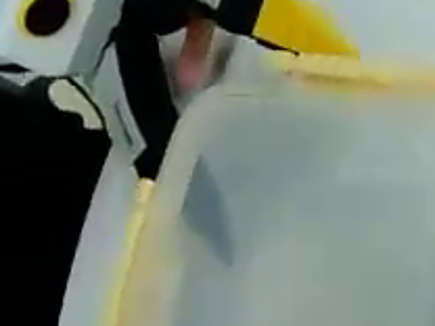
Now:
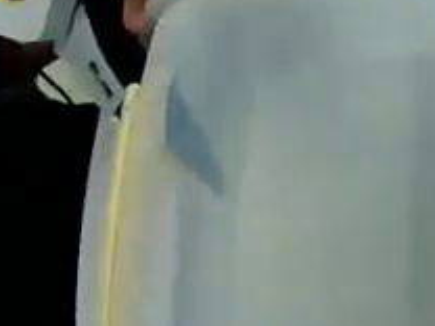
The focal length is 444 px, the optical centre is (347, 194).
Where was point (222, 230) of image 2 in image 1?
[227, 312]
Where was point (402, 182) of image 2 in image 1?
[424, 304]
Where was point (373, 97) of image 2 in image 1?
[407, 207]
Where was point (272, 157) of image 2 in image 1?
[292, 249]
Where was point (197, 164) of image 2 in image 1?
[210, 236]
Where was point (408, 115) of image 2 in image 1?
out of view
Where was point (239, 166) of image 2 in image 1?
[255, 249]
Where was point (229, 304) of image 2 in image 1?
out of view
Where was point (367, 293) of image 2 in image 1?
out of view
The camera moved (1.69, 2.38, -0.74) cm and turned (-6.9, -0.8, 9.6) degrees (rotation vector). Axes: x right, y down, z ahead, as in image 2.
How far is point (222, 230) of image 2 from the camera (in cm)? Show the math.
Match in image 1: (227, 312)
Lens distortion: too large to triangulate
Depth by eye ~ 22.8 cm
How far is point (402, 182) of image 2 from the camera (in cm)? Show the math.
Match in image 1: (424, 304)
Lens distortion: small
Without the rotation = (424, 304) rotated by (6.9, 0.8, -9.6) degrees = (441, 235)
Parallax in y = 235 - 182 = 53 px
Pixels from centre = 235 - 194 = 41 px
Depth = (focal length * move down - pixels from centre * move ahead) / parallax = (444 * 2.38 - 41 * (-0.74)) / 53 = (1056.72 - (-30.34)) / 53 = 1087.06 / 53 = 20.5 cm
